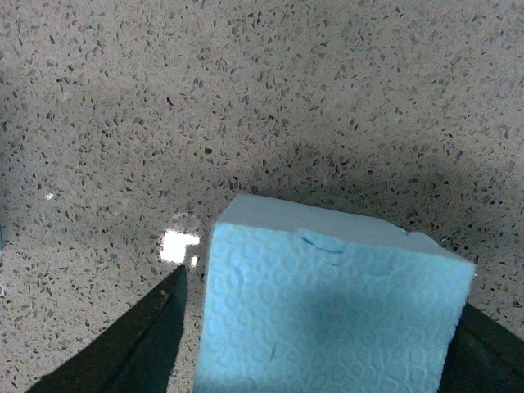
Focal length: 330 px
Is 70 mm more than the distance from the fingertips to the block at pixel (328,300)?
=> yes
